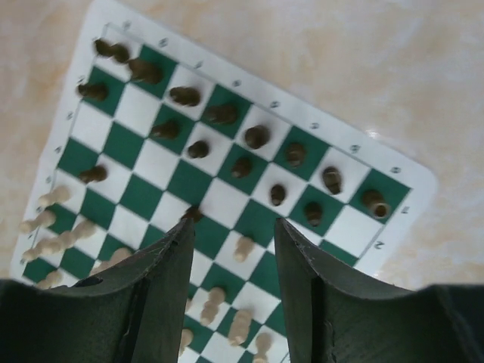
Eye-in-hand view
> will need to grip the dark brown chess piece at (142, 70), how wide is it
1.5 cm
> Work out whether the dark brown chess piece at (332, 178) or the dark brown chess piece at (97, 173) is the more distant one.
The dark brown chess piece at (97, 173)
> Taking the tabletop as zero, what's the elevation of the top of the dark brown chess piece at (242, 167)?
2.7 cm
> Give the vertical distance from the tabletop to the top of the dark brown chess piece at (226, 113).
4.9 cm
